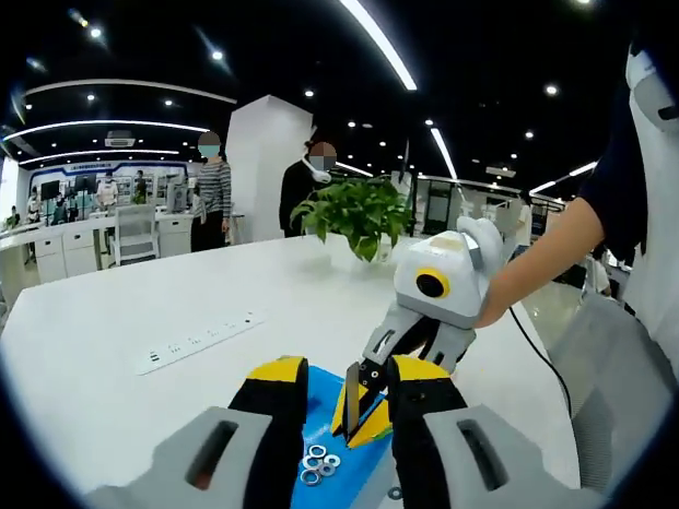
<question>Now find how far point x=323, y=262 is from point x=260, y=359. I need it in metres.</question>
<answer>approx. 0.583 m</answer>
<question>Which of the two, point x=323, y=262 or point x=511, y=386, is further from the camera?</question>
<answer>point x=323, y=262</answer>
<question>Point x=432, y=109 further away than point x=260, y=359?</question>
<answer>yes</answer>
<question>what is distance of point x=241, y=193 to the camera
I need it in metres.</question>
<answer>approx. 3.030 m</answer>
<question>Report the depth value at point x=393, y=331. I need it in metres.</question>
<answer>approx. 0.185 m</answer>
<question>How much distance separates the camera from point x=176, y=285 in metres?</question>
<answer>approx. 0.499 m</answer>
